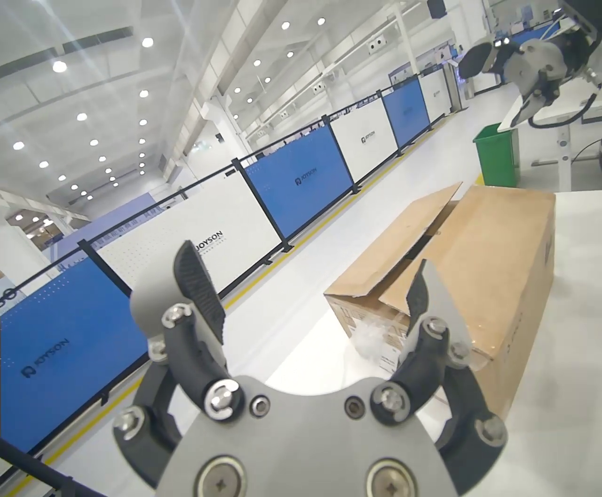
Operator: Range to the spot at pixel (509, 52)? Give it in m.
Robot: 0.28 meters
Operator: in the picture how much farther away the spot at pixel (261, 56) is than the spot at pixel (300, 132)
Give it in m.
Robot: 5.39 meters
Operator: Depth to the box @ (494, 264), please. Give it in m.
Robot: 0.26 meters
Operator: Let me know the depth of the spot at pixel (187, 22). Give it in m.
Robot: 6.46 meters
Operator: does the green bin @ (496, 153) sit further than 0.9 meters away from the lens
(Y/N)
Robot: Y
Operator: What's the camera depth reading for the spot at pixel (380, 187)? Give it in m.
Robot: 3.07 meters
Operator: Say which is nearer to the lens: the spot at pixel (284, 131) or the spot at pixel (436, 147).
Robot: the spot at pixel (436, 147)
